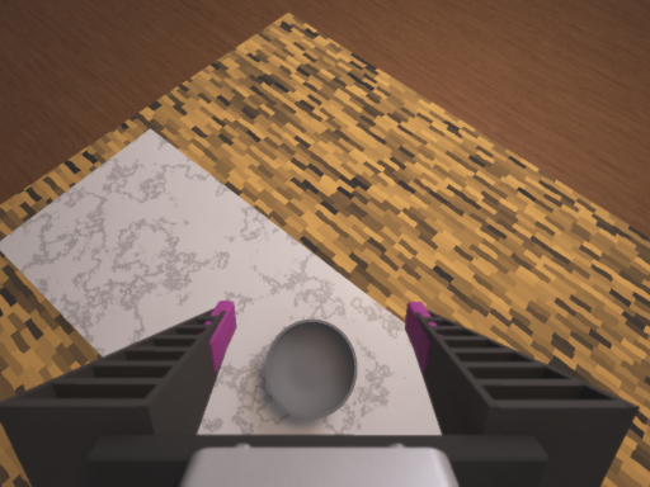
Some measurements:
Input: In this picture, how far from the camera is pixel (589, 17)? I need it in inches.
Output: 73 in
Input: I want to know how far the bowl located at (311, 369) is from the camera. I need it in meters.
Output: 0.31 m
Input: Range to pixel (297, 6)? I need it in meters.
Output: 1.77 m
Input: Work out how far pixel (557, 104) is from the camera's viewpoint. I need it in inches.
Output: 62 in
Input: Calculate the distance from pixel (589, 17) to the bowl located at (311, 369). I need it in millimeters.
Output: 2780 mm
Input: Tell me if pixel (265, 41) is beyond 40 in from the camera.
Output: no
